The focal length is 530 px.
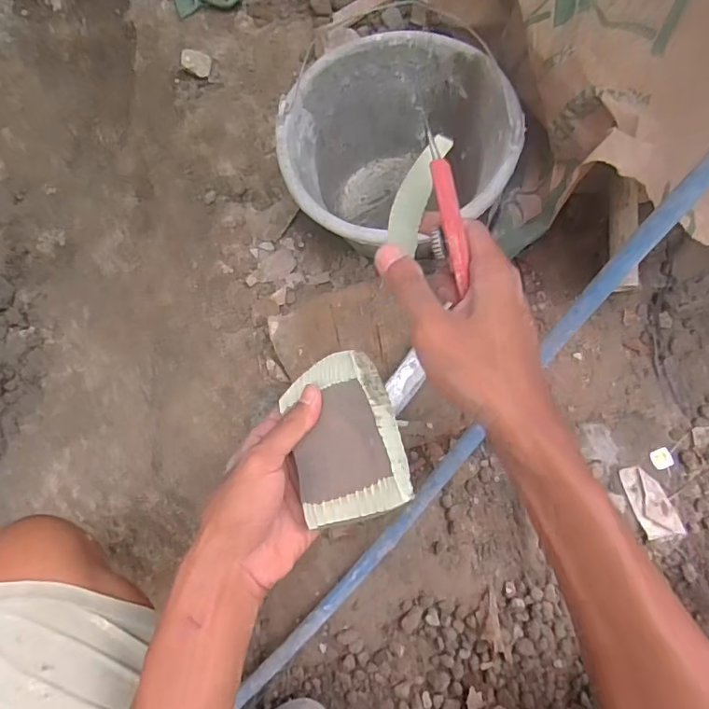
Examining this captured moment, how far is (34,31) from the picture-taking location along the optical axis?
881mm

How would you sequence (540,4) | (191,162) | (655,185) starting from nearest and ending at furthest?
(655,185), (540,4), (191,162)

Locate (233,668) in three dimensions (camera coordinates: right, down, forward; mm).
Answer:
(-75, 195, 330)

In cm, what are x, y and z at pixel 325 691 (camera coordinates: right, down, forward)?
(-3.3, 38.2, 60.2)

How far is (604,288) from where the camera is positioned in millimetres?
429

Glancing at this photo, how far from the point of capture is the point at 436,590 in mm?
616

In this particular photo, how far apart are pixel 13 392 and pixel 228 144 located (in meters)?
0.437

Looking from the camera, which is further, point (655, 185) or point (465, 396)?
point (655, 185)

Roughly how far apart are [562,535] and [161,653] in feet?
0.795

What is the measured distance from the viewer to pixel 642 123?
0.432m

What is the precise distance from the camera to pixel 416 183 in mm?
362

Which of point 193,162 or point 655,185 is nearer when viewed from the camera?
point 655,185

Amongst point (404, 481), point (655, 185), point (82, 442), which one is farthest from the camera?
point (82, 442)

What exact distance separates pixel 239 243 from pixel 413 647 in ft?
1.791

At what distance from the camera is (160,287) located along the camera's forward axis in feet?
2.338

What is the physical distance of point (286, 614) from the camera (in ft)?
1.996

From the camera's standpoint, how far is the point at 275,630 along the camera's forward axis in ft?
2.008

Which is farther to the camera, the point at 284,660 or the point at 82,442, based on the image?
the point at 82,442

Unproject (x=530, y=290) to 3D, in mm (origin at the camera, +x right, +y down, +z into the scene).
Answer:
(233, -85, 702)

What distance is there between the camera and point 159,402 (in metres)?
0.672

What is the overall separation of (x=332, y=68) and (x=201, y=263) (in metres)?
0.293

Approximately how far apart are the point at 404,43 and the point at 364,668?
0.715 meters

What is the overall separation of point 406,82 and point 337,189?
0.509ft
